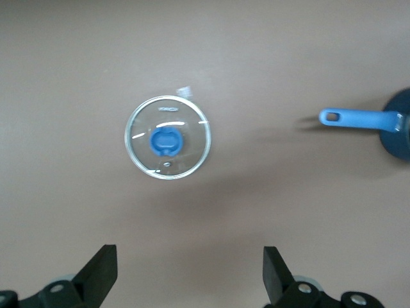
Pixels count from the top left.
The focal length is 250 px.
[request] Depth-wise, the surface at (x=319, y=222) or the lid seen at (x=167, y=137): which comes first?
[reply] lid seen at (x=167, y=137)
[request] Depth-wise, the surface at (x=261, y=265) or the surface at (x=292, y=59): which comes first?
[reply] surface at (x=292, y=59)
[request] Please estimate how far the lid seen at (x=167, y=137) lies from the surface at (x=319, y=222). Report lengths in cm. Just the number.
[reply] 38.7
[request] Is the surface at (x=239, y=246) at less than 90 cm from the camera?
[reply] Yes.
